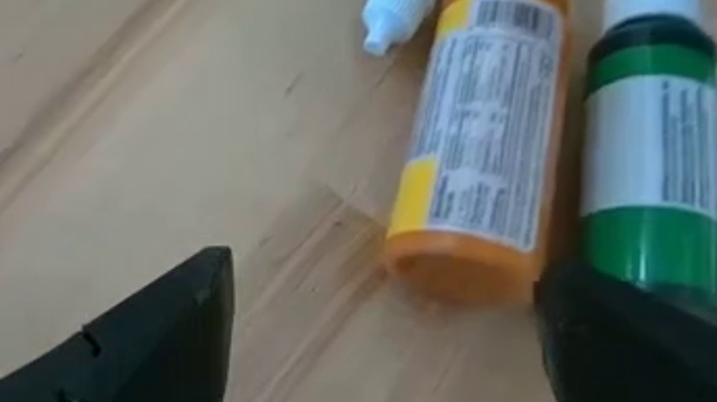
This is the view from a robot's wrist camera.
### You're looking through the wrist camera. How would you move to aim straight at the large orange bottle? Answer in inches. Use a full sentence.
To aim the arm at the large orange bottle, jog it 1 inch to the right and 0 inches up.

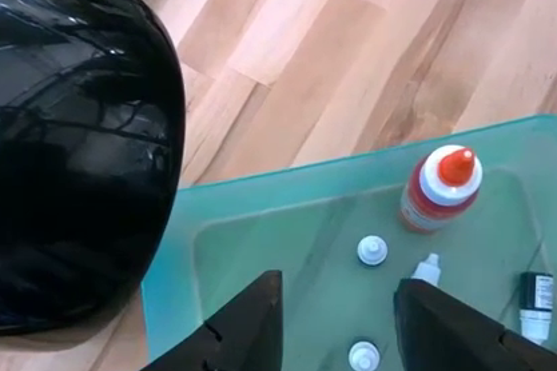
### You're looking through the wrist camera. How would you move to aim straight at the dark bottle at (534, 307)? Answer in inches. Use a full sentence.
To aim the arm at the dark bottle at (534, 307), jog it 5 inches to the right and 3 inches down.

